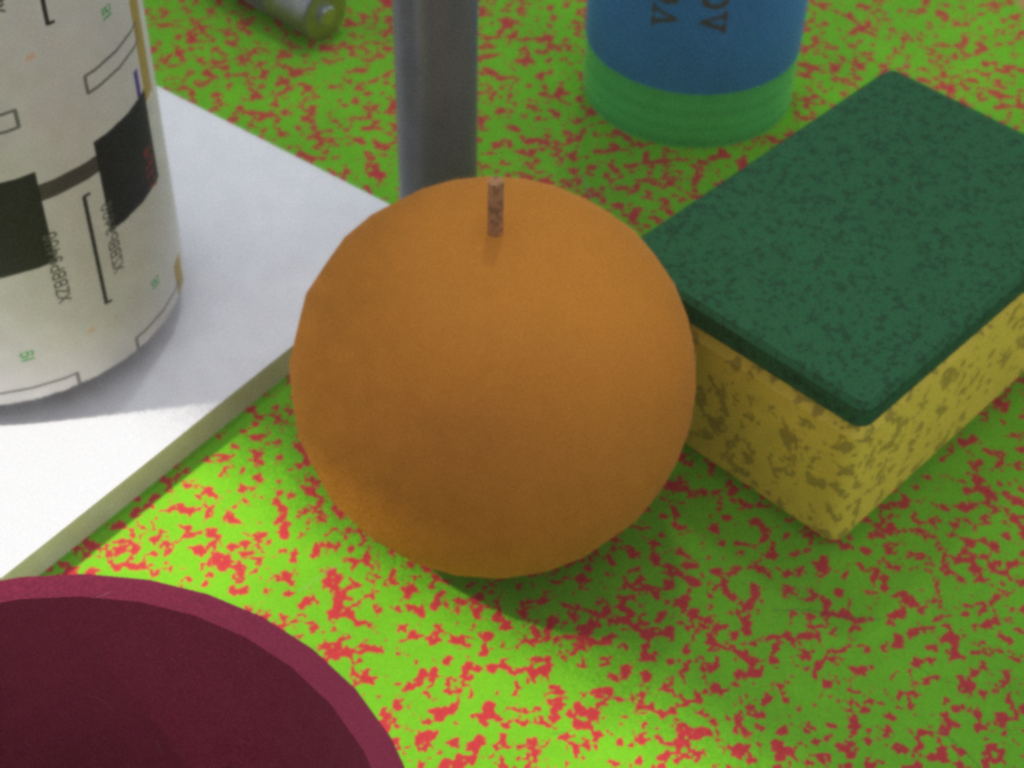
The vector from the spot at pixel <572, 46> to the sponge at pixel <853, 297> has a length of 5.7 inches.
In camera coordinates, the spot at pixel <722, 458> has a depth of 12.0 inches.
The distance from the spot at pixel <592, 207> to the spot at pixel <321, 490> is 3.0 inches.
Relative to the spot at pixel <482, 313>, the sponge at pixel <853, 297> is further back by 1.6 inches.
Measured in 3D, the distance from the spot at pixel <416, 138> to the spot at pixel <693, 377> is 3.3 inches.
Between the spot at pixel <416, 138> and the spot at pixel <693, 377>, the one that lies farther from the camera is the spot at pixel <416, 138>.
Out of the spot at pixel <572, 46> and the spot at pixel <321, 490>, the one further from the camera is the spot at pixel <572, 46>.
